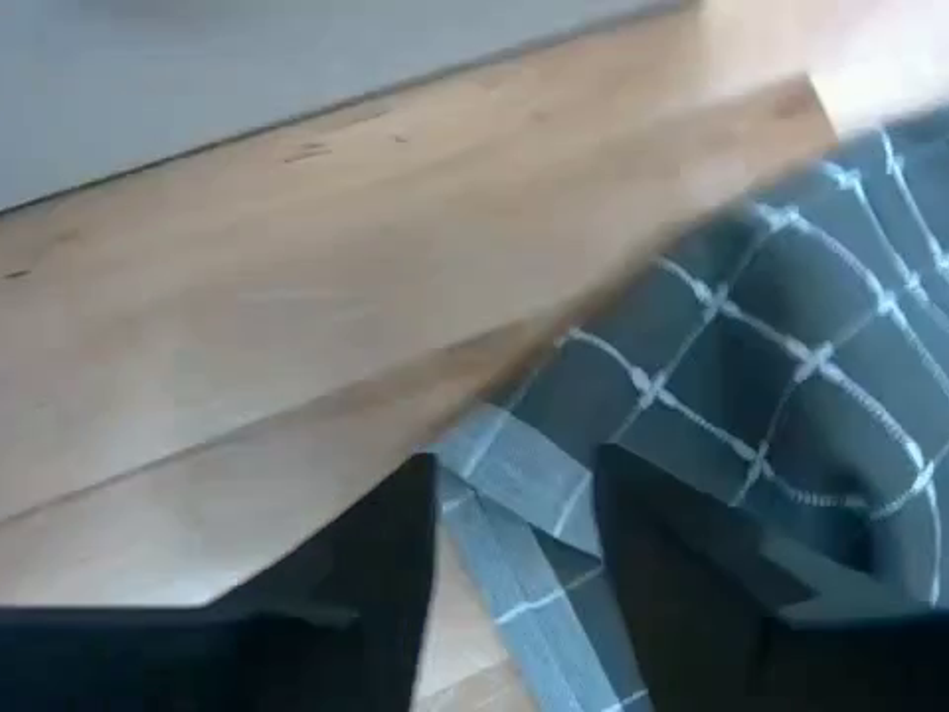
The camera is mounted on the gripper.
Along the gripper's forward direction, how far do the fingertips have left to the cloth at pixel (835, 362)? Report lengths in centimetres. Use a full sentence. Along the tool axis, the cloth at pixel (835, 362) sits beyond the tool tip by 7.8 cm.
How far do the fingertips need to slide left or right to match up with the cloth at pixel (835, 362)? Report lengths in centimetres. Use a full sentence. Lining my fingers up with the cloth at pixel (835, 362) takes a sideways move of 9.8 cm right.
